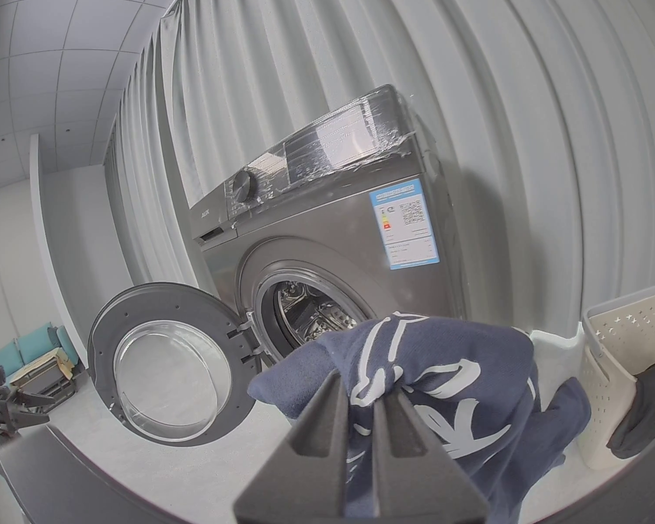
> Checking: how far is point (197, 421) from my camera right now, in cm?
Its depth is about 50.5cm.
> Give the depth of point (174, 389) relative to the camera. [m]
Roughly 0.484m.
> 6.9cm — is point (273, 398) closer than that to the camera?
No.
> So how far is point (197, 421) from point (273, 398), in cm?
65.0cm or so.
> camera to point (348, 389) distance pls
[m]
Somewhere near 0.076m.
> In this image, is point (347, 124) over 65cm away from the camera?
No.
